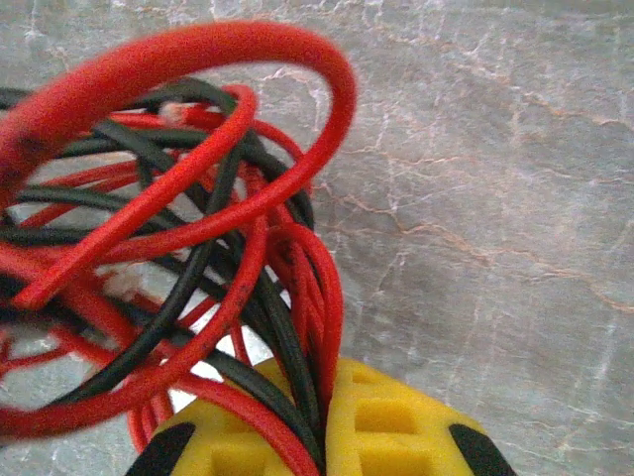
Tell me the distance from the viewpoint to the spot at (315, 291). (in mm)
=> 79mm.
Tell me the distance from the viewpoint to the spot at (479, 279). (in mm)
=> 134mm.
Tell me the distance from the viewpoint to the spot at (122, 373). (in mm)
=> 55mm.
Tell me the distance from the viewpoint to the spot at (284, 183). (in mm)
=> 62mm.
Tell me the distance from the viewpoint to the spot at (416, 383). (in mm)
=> 139mm.
